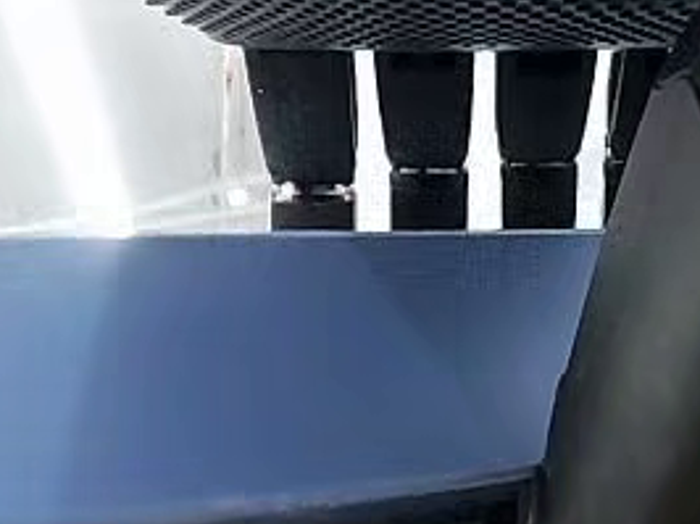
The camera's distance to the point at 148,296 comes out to 11.0 cm.
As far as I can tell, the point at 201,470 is 9.9 cm from the camera.
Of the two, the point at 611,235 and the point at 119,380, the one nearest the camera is the point at 611,235.
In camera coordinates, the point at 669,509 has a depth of 6.7 cm.
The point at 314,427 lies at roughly 10.2 cm from the camera.
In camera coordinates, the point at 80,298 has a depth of 10.9 cm.
